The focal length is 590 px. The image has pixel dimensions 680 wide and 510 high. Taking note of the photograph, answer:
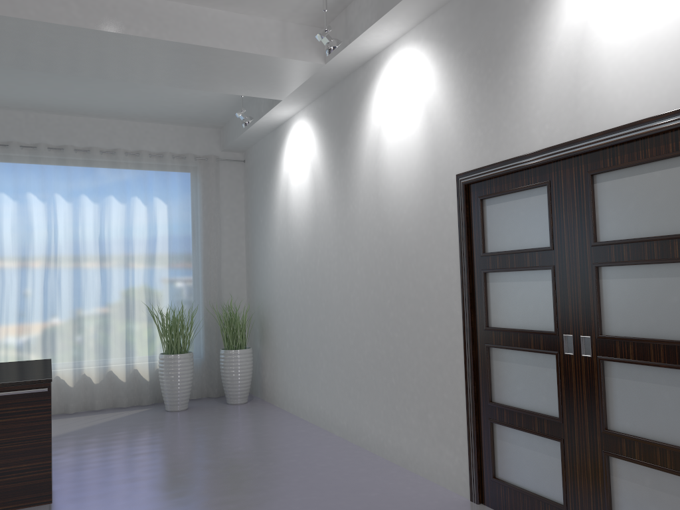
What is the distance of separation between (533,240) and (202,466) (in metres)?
3.06

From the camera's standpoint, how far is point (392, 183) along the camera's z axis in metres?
4.50

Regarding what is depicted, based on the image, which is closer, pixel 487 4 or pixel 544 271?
pixel 544 271

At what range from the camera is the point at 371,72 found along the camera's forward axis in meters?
4.79

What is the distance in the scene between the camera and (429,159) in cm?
407

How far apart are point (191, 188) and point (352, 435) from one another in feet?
12.9

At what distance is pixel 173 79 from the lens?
5095mm

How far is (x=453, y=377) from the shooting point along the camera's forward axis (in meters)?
3.84

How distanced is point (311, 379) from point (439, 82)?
3252mm

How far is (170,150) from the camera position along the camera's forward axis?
24.7 ft

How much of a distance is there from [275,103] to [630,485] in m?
4.58

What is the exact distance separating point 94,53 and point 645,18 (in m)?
3.77

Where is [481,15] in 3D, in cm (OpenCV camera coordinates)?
(86, -145, 357)

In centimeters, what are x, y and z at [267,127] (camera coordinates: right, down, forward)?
(-83, -146, 670)

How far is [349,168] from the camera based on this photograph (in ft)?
16.9

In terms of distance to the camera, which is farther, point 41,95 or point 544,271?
point 41,95

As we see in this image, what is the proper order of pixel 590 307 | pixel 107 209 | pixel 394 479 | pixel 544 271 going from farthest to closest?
pixel 107 209 > pixel 394 479 > pixel 544 271 > pixel 590 307

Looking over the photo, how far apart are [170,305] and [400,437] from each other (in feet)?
12.9

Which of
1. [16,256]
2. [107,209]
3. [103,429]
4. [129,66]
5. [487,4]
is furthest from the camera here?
[107,209]

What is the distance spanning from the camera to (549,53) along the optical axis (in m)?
3.09

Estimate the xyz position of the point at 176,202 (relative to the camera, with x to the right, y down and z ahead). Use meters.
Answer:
(-2.07, -0.67, 7.47)

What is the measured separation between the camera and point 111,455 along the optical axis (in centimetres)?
498

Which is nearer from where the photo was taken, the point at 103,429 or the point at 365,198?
the point at 365,198
